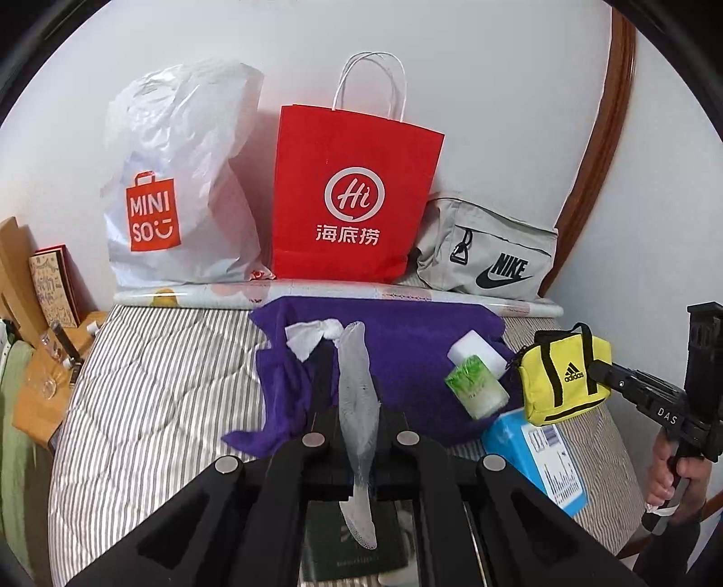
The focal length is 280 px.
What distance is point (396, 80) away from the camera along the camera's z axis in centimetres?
33.7

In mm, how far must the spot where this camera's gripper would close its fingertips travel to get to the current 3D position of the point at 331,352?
221

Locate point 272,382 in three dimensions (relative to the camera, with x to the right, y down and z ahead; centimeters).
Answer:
(-8.9, 7.3, 27.6)

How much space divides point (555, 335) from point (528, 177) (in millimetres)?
486

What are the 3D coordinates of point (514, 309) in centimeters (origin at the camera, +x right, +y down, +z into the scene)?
(30.8, -0.5, 48.5)

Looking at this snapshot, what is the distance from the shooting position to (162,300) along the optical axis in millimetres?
327

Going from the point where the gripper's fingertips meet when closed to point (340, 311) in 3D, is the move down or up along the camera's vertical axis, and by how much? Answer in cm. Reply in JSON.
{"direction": "up", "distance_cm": 3.6}

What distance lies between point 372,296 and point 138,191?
0.360m

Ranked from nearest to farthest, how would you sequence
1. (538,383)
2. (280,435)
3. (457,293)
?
(538,383) < (280,435) < (457,293)

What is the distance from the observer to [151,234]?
0.272 meters

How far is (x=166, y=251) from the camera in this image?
291mm

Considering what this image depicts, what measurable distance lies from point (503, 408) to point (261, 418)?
279mm

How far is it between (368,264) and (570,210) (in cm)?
59.7

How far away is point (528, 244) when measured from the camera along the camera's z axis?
469 mm

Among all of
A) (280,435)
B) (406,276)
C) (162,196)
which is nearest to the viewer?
(280,435)

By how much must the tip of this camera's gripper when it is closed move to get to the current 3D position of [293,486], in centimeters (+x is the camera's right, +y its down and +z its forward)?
(-1.5, 0.8, -7.4)

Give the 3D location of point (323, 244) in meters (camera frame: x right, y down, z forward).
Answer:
(-0.052, -0.105, 0.415)

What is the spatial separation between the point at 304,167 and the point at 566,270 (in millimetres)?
729

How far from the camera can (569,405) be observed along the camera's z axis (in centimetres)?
17.6

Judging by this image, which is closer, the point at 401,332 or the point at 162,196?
the point at 162,196

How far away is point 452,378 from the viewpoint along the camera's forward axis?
33.1cm

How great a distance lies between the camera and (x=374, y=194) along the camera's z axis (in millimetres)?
371

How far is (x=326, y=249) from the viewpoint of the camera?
16.63 inches

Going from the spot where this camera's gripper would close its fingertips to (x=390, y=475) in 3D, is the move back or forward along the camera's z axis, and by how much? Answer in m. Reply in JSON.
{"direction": "back", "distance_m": 0.063}

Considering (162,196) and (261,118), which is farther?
(261,118)

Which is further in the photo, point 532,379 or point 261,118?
point 261,118

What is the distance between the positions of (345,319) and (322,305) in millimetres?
37
